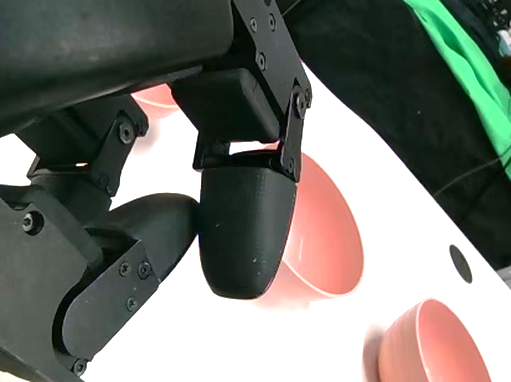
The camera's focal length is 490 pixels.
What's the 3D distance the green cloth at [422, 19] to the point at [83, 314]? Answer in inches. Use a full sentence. As the crow flies, the green cloth at [422, 19] to the point at [83, 314] is 31.9 in.
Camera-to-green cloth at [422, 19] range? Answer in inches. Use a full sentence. In this image, the depth of the green cloth at [422, 19] is roughly 30.9 in.
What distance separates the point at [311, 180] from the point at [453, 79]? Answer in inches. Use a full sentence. The estimated distance from the point at [453, 79] to the point at [311, 180] is 21.5 in.
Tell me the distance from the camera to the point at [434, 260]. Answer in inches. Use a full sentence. Seen from the camera, the point at [434, 260] lies at a depth of 24.1 in.
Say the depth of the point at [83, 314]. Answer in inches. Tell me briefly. The point at [83, 314] sits 3.7 in from the camera.
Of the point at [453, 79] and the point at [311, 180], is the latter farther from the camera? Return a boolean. false
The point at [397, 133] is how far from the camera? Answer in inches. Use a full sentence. The distance from the camera to the point at [397, 133] comes out to 35.7 in.
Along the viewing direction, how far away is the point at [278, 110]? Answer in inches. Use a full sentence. As far as I can tell, the point at [278, 110] is 5.1 in from the camera.
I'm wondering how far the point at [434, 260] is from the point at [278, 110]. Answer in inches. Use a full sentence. The distance separating the point at [278, 110] and the point at [434, 260] is roughly 21.3 in.
